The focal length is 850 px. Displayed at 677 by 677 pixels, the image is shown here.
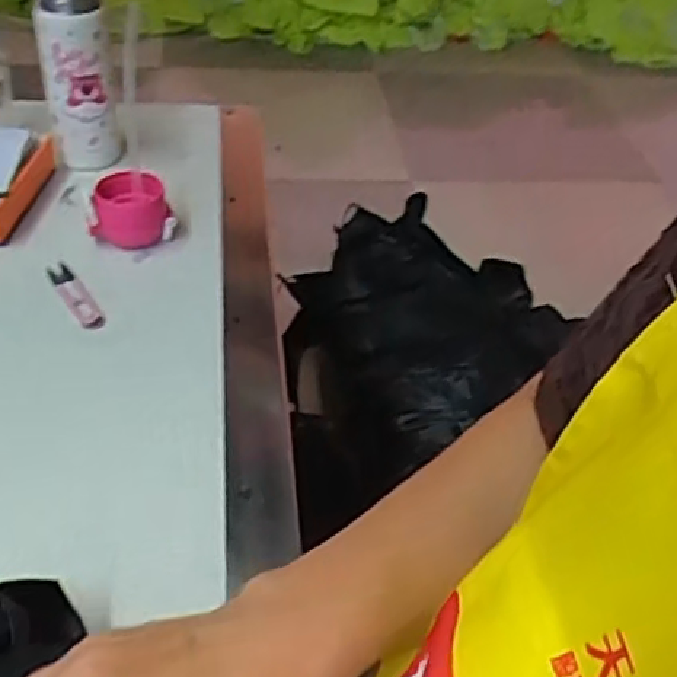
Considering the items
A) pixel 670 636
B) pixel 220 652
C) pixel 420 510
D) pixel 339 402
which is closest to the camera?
pixel 670 636

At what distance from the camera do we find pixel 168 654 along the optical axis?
281 millimetres

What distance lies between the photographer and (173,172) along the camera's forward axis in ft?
3.147

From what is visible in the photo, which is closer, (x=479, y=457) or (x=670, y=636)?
(x=670, y=636)

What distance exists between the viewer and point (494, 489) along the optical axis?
36.3cm

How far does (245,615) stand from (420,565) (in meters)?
0.072

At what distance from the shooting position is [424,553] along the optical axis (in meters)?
0.333

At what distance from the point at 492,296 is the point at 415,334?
0.169 metres

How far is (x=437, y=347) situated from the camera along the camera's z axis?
4.402 feet

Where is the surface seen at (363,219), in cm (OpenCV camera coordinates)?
(3.9, -19.7, 145.0)

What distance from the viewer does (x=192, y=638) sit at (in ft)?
0.953

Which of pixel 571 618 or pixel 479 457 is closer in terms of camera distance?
pixel 571 618

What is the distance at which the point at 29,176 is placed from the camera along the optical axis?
2.690ft

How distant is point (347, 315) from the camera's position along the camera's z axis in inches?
51.60

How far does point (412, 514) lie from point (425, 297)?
3.291 feet

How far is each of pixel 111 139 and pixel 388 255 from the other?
59.7 centimetres

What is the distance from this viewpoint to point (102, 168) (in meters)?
0.919

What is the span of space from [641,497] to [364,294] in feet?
3.625

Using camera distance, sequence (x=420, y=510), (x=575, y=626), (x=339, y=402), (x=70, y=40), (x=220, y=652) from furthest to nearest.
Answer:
(x=339, y=402)
(x=70, y=40)
(x=420, y=510)
(x=220, y=652)
(x=575, y=626)

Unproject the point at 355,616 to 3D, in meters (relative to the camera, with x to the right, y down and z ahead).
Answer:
(0.006, 0.102, 0.306)

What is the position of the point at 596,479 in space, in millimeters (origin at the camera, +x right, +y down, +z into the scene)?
(77, 43, 258)

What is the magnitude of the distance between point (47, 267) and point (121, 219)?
0.268 feet

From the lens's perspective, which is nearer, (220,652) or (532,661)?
(532,661)
